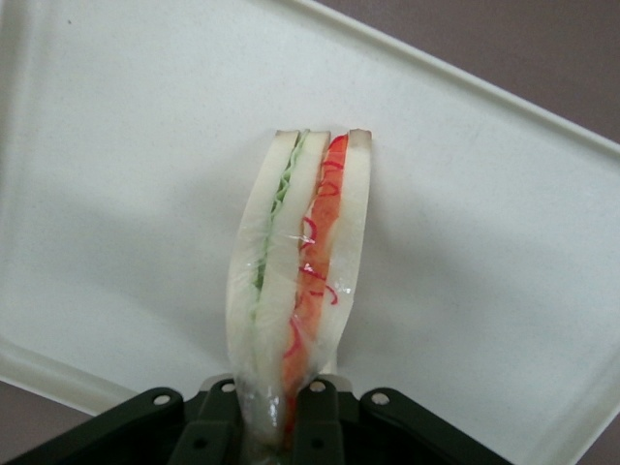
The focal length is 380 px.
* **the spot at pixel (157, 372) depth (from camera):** 9 in
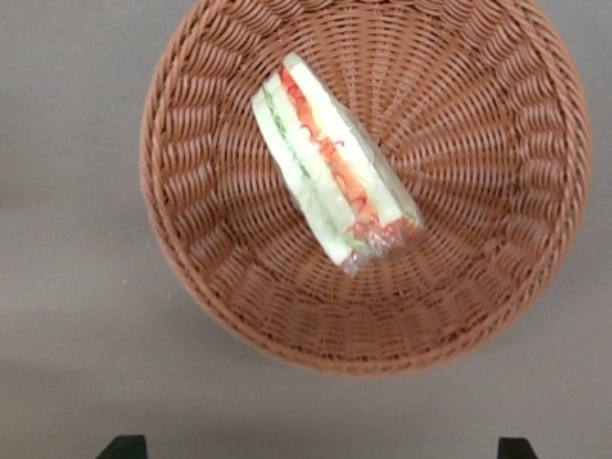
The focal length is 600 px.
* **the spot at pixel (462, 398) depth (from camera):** 19 in
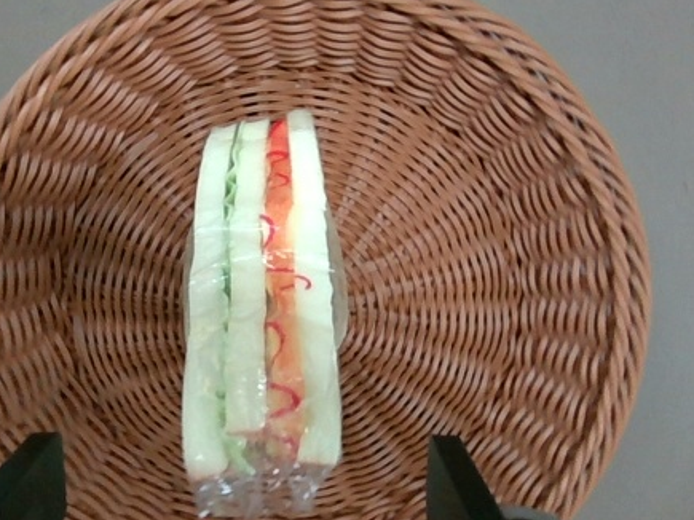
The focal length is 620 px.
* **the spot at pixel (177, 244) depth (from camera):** 11 in
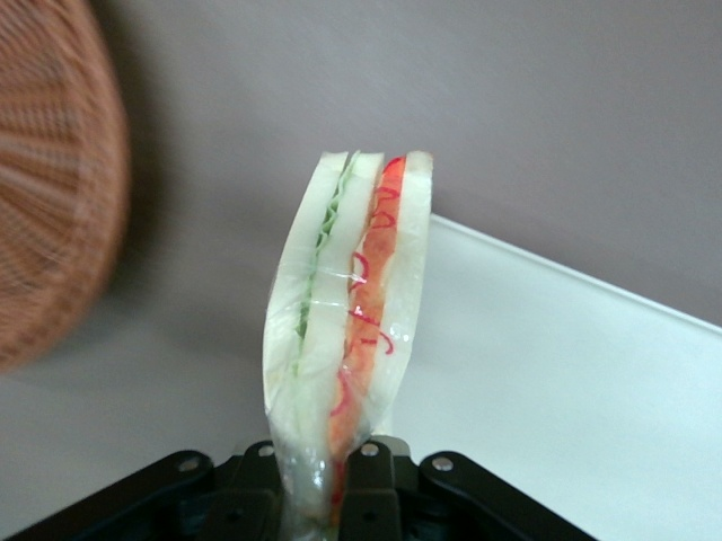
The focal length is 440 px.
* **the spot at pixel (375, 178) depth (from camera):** 7 in
